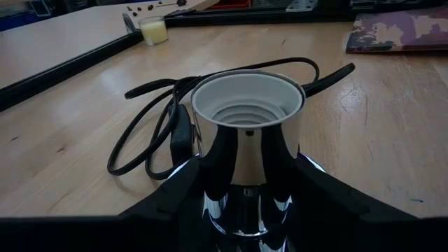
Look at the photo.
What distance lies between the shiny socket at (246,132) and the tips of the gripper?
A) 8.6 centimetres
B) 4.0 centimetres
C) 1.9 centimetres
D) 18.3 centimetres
B) 4.0 centimetres
